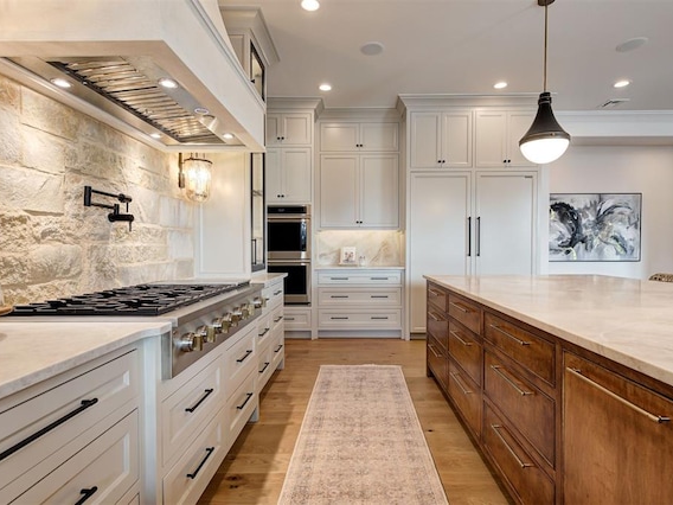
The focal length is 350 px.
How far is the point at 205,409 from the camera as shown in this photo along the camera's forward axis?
1.49m

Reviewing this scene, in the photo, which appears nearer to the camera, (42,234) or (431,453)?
(42,234)

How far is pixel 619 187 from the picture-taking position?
5084 mm

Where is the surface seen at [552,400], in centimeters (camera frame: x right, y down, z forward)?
(72, 49, 112)

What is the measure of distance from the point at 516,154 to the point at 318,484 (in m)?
4.03

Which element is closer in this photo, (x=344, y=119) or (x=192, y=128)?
(x=192, y=128)

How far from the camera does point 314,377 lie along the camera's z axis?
3018mm

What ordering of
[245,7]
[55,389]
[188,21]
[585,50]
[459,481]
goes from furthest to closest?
[585,50] → [245,7] → [459,481] → [188,21] → [55,389]

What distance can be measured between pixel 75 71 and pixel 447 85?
3.52 meters

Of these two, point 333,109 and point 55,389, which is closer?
point 55,389

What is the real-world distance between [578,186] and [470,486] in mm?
5113

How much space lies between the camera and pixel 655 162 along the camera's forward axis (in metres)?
5.05

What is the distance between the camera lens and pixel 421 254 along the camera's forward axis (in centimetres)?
419

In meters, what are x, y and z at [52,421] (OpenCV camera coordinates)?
(-0.61, 0.37, 0.78)

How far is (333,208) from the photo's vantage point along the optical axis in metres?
4.53

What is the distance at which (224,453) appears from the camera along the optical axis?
1.69 metres

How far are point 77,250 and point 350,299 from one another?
9.96ft

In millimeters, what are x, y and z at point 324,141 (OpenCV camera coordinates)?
(-154, -1451, 4541)

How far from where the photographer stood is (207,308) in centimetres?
147

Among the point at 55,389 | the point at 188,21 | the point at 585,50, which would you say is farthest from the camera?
the point at 585,50

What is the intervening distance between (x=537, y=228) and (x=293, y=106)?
10.9 feet

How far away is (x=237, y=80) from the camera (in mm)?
2009

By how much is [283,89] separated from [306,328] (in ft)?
9.29
